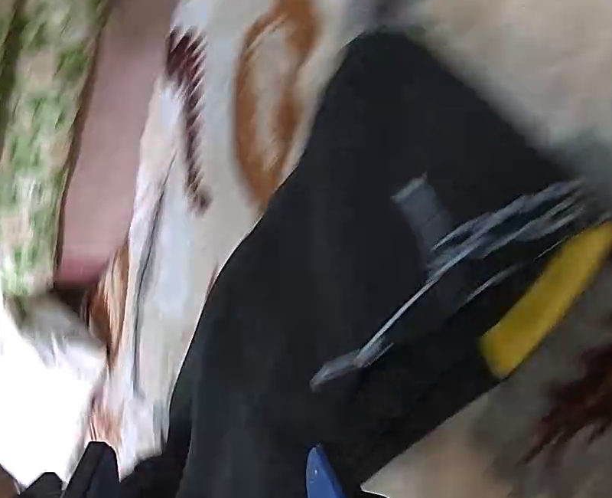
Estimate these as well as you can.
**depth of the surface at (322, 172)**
7.6in.

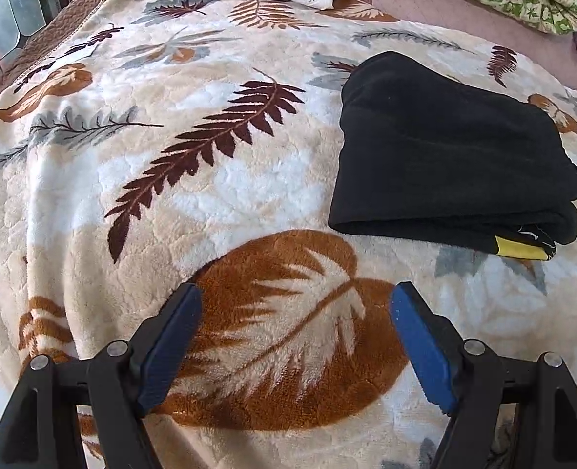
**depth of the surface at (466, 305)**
6.2in.

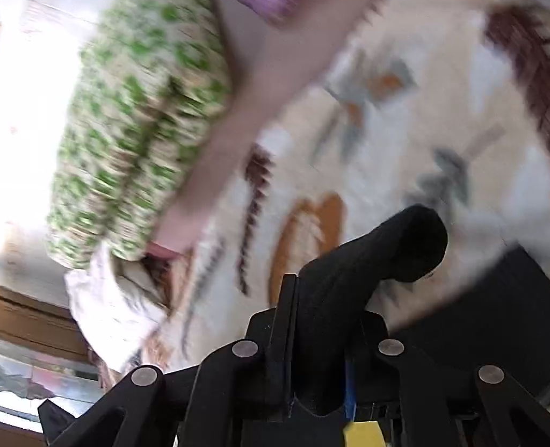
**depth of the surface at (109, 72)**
12.5in.

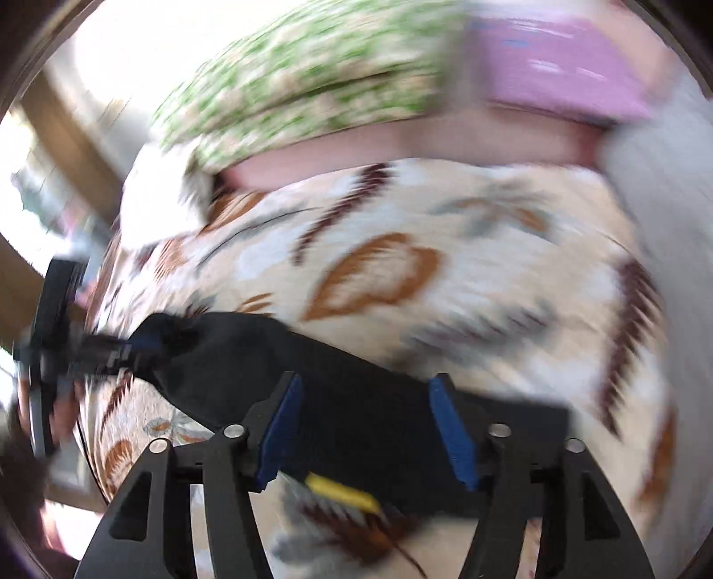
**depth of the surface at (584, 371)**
6.9in.

